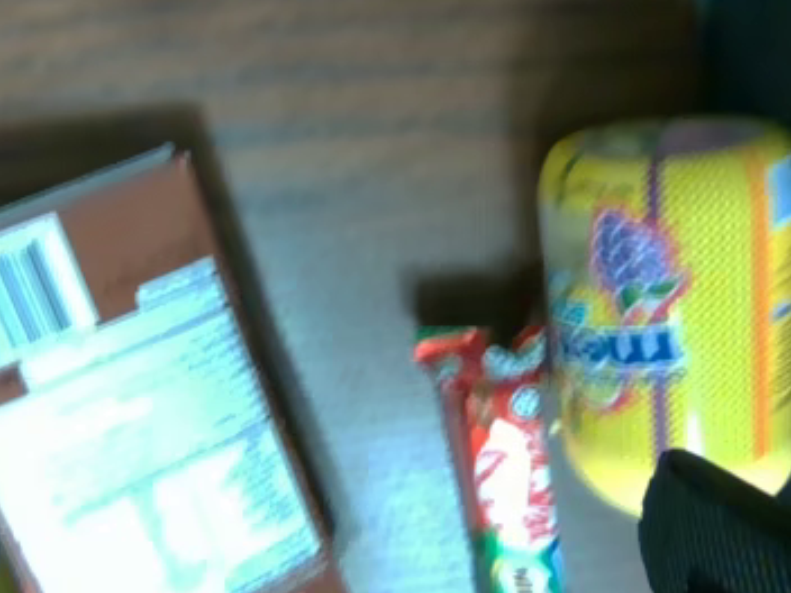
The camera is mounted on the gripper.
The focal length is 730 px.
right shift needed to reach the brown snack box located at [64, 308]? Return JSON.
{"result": false}

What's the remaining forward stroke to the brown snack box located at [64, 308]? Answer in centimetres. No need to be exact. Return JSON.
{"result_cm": 7}

